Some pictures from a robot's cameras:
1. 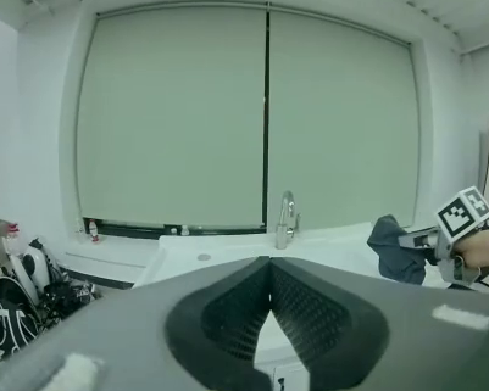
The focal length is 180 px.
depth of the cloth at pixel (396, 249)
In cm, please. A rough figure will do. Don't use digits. thirty-two centimetres
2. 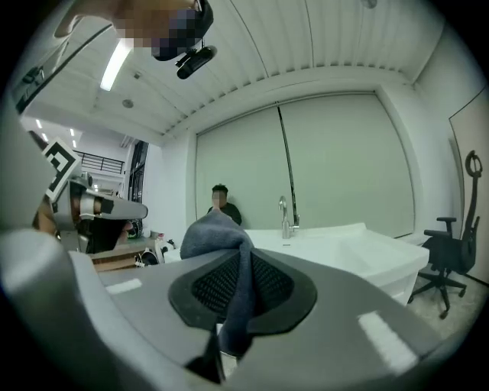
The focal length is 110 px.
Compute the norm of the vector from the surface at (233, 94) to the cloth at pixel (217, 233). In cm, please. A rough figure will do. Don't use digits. two hundred twenty-five centimetres
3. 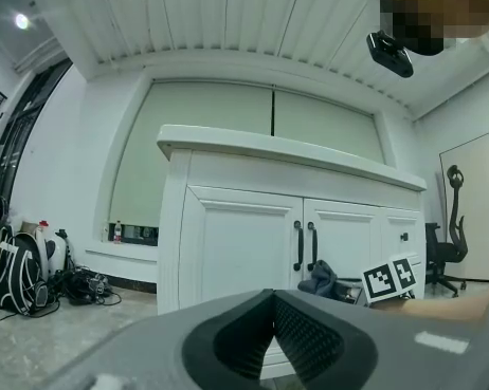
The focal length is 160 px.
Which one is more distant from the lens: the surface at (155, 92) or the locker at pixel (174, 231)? the surface at (155, 92)
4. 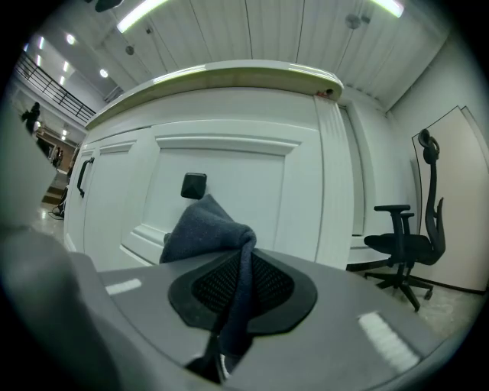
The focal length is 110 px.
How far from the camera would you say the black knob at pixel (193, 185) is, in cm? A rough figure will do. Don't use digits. twelve centimetres
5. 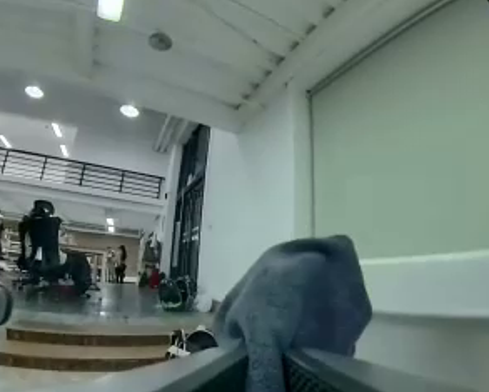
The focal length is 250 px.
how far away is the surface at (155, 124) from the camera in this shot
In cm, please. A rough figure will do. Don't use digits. six hundred thirteen centimetres
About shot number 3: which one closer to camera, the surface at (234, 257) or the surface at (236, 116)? the surface at (234, 257)
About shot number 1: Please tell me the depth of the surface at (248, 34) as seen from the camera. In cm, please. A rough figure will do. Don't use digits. one hundred eighteen centimetres
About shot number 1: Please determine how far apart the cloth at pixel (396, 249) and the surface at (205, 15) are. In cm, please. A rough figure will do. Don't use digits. one hundred ninety-six centimetres
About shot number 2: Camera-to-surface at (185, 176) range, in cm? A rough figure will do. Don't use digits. one hundred ninety-six centimetres
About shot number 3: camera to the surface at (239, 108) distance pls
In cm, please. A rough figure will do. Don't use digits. one hundred eighty-five centimetres
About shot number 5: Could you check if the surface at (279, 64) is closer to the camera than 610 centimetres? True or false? true
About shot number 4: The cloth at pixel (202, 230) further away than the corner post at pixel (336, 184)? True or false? false
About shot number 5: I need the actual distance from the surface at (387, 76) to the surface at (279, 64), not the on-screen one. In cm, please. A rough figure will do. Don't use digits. one hundred eighteen centimetres
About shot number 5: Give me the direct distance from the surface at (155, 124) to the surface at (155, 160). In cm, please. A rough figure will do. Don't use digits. one hundred fourteen centimetres
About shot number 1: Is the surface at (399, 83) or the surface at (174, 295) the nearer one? the surface at (174, 295)
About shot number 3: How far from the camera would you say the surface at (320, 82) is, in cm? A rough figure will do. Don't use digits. one hundred eighty-two centimetres
